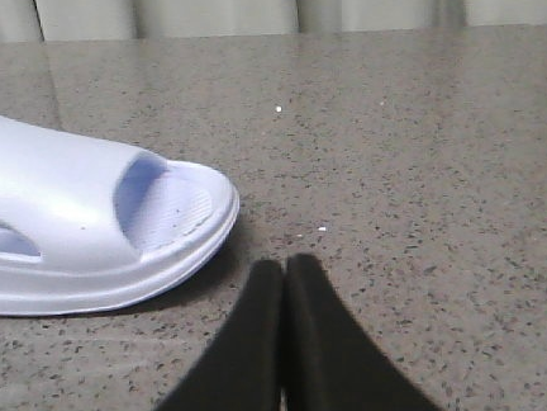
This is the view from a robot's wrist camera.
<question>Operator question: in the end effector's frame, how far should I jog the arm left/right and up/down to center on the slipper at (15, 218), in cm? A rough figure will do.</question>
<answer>Left 10 cm, then down 4 cm</answer>
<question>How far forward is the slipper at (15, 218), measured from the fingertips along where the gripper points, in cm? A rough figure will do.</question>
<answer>12 cm</answer>
